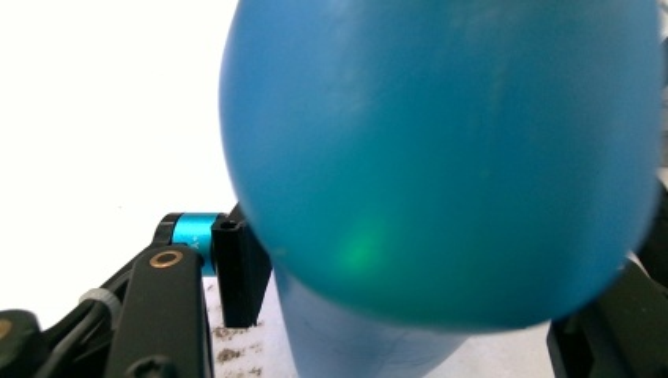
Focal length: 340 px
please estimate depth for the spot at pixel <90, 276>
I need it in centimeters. The camera is 18.4cm from the spot at pixel <90, 276>.
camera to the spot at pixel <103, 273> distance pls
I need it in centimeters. Roughly 18.6cm.
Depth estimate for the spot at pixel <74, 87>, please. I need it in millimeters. Looks like 275mm.
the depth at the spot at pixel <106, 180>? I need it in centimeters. Roughly 22.3cm.
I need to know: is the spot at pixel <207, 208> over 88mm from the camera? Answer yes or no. Yes.
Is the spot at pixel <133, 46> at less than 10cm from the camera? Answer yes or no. No.
